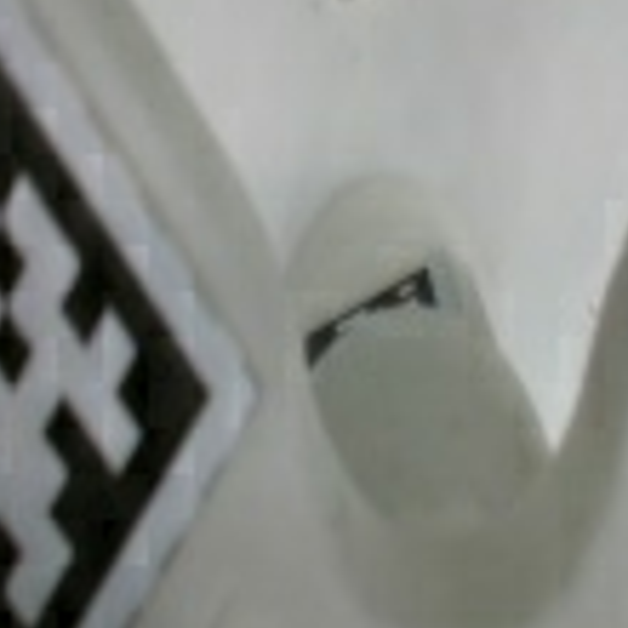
Q: Say whether the surface at (516,8) is located less than 0.07 m from the camera that shot this. Write 1 for yes and 0 for no.
A: 0
Q: What is the direct line distance between the surface at (294,139) and the surface at (516,8)? Round it.
A: roughly 0.04 m
Q: So how far away from us is the surface at (442,179) in this picture? Round it.
A: roughly 0.14 m
Q: Estimate the distance from the camera to the surface at (362,122). Round it.
A: roughly 0.14 m
Q: distance camera the surface at (368,94)
Round it.
A: roughly 0.14 m
Q: How far does the surface at (505,37) lie from the point of view of this shot? Round it.
A: roughly 0.14 m
